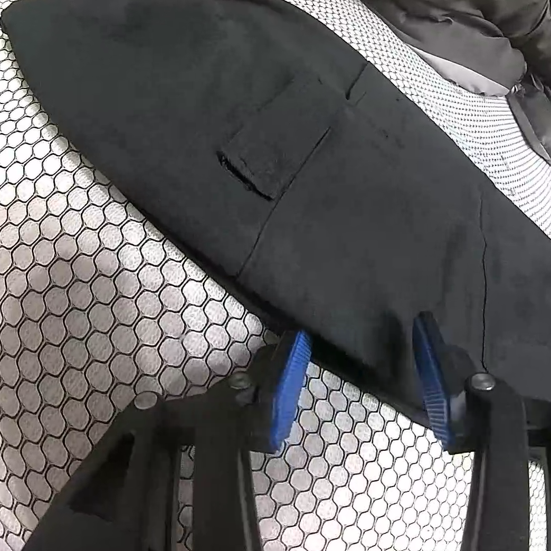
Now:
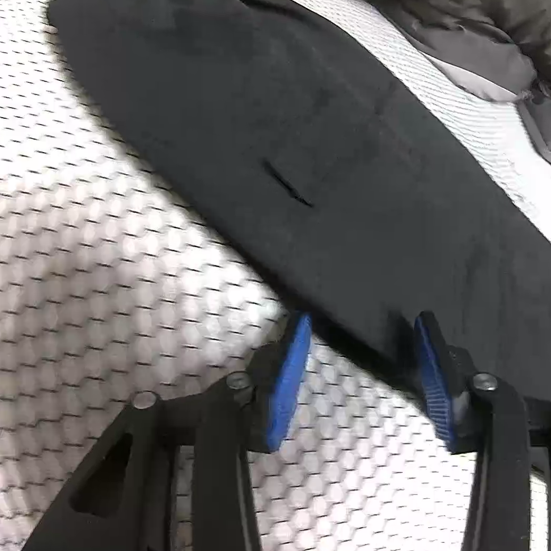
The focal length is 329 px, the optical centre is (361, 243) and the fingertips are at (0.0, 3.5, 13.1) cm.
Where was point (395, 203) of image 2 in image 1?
[371, 191]
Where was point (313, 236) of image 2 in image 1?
[279, 231]
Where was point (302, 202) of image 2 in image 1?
[260, 195]
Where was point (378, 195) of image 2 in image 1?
[352, 182]
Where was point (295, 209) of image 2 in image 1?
[255, 203]
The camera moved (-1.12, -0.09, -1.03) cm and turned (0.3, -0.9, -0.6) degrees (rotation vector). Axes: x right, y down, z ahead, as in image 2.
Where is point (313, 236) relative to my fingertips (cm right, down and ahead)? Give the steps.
Same point in image 1: (279, 231)
Lens distortion: too large to triangulate
Estimated depth ≈ 14.2 cm
Right of the camera = (x - centre x) × depth / focal length = (313 - 361) × 14.2 / 329 = -2.1 cm
Down from the camera = (y - centre y) × depth / focal length = (236 - 243) × 14.2 / 329 = -0.3 cm
Offset = (right, down, depth) - fingertips = (-2.1, -0.3, 14.2) - (0.0, 3.5, 13.1) = (-2.1, -3.8, 1.1) cm
Between the fingers? no
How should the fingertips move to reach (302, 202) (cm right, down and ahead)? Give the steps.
Same point in image 1: (260, 195)
Lens distortion: too large to triangulate
Estimated depth ≈ 14.5 cm
Right of the camera = (x - centre x) × depth / focal length = (302 - 361) × 14.5 / 329 = -2.6 cm
Down from the camera = (y - centre y) × depth / focal length = (202 - 243) × 14.5 / 329 = -1.8 cm
Offset = (right, down, depth) - fingertips = (-2.6, -1.8, 14.5) - (0.0, 3.5, 13.1) = (-2.6, -5.3, 1.4) cm
Between the fingers? no
